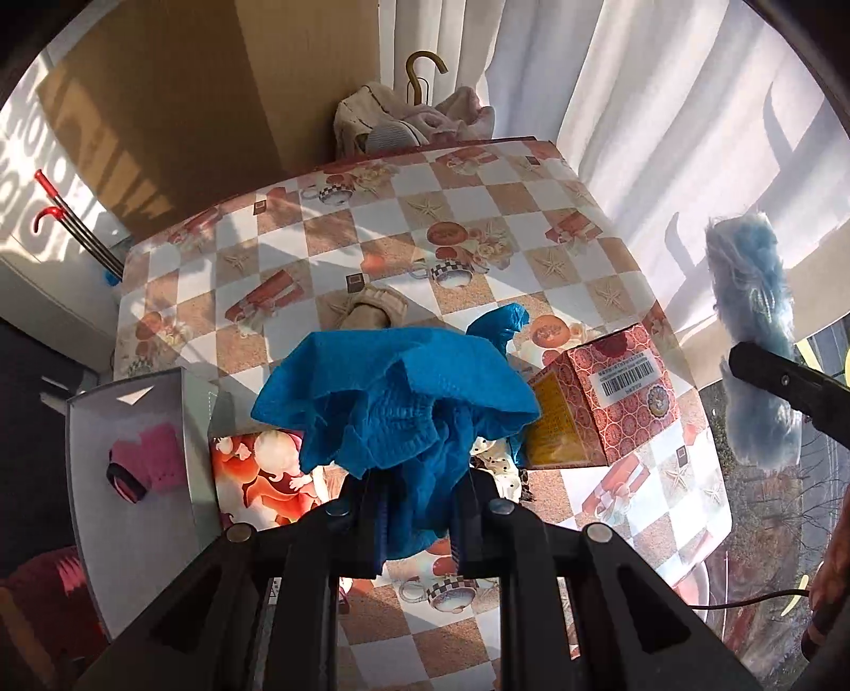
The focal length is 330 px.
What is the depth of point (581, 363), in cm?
17.9
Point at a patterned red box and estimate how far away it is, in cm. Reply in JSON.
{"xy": [622, 394], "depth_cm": 17.3}
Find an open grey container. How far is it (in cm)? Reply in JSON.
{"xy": [138, 426], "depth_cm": 28.2}
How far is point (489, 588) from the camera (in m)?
0.26
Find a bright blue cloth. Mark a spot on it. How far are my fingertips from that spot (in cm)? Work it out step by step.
Where the fingertips would meet: at (416, 447), depth ~ 13.1 cm
Bright blue cloth: at (393, 388), depth ~ 7.9 cm
Ahead = object depth - fingertip depth = 7.9 - 13.1 = -5.2 cm
Right of the fingertips ~ -0.5 cm
Down from the fingertips ~ -2.8 cm
Straight-line distance = sqrt(ahead**2 + right**2 + down**2) = sqrt((-5.2)**2 + (-0.5)**2 + (-2.8)**2) = 5.9 cm
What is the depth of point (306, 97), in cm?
43.9
